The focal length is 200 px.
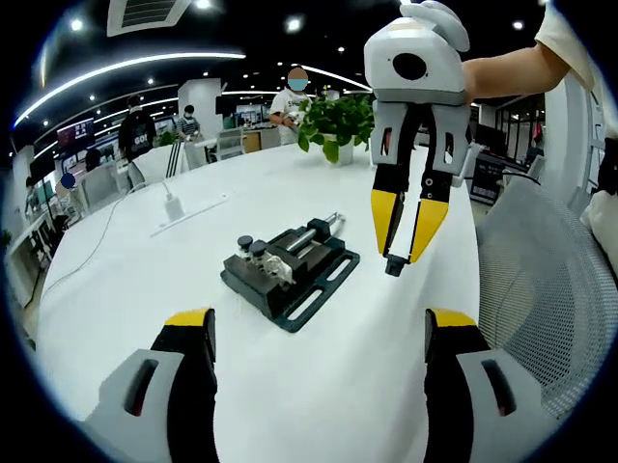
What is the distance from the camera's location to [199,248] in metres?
0.32

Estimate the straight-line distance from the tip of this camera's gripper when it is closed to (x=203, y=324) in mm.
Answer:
69

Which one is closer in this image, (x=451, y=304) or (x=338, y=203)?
(x=451, y=304)

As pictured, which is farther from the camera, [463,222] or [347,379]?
[463,222]

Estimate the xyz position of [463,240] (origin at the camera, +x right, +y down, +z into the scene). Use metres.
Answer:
(0.283, 0.029, 0.316)

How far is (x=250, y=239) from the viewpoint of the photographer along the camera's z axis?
22.3 cm

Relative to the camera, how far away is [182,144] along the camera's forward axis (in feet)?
3.24

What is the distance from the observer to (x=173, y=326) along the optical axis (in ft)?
0.23

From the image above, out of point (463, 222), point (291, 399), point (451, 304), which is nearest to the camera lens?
point (291, 399)

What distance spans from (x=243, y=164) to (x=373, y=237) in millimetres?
791

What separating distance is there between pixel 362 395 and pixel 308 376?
2.00 inches

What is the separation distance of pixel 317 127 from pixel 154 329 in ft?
2.60

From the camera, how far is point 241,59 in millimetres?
3714

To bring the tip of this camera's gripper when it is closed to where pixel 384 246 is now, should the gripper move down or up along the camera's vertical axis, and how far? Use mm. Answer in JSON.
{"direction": "up", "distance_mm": 43}

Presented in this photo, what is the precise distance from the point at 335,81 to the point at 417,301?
6.37 m

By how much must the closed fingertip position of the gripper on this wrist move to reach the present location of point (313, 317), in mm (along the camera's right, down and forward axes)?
(-6, 41, 88)

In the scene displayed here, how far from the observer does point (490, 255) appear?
26.5 centimetres

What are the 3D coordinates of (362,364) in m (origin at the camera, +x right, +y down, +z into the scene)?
(0.043, 0.127, 0.153)

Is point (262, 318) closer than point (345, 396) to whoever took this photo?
No

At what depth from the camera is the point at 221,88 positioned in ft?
14.36

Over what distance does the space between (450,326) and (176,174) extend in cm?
124.4

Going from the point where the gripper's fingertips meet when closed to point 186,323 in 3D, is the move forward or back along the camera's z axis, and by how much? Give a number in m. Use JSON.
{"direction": "back", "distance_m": 0.039}

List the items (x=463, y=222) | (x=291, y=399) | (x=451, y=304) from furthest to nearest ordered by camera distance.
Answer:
1. (x=463, y=222)
2. (x=451, y=304)
3. (x=291, y=399)

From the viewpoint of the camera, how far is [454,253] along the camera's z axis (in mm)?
286

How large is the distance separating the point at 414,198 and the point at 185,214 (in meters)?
0.59

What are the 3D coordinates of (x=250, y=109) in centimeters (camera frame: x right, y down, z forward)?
(-192.8, -343.2, 514.6)

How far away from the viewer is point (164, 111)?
12.618ft
